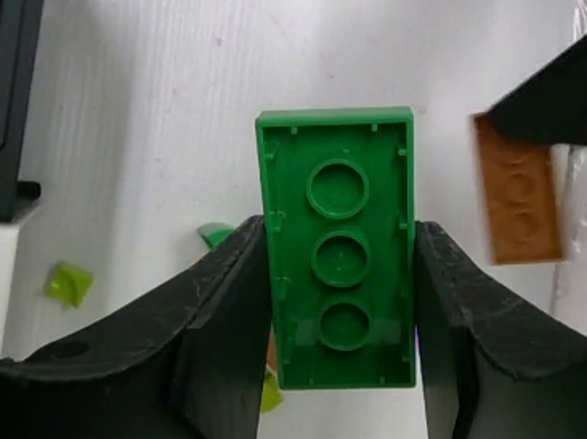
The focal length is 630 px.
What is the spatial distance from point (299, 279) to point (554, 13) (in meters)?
0.333

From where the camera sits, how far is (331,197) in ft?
0.439

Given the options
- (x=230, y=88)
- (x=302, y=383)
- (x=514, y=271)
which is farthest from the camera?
(x=514, y=271)

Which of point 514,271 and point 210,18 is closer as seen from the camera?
point 210,18

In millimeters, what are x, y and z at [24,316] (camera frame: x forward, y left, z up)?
(311, 124, -44)

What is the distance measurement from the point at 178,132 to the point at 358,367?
0.209m

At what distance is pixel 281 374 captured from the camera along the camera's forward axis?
14.4 centimetres

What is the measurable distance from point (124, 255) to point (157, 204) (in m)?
0.029

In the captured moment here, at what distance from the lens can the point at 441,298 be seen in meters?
0.094

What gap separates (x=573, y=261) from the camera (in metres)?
0.407

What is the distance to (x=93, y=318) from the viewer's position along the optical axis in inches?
12.61

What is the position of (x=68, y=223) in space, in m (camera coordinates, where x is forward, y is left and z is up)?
(0.313, 0.106, -0.001)

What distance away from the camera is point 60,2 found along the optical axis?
11.86 inches

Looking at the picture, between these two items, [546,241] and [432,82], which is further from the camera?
[432,82]

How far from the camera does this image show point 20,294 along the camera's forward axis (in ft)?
1.016

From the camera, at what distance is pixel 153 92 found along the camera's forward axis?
1.043 ft

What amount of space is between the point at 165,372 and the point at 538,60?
375 millimetres

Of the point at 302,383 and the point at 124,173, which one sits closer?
the point at 302,383

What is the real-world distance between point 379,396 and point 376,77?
0.607 feet

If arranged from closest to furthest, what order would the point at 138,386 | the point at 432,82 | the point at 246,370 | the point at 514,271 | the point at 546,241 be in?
the point at 138,386 → the point at 246,370 → the point at 546,241 → the point at 432,82 → the point at 514,271

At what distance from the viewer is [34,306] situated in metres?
0.312

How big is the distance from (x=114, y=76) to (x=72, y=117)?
28 millimetres

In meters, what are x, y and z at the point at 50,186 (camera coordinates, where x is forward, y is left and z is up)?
(0.309, 0.113, 0.016)
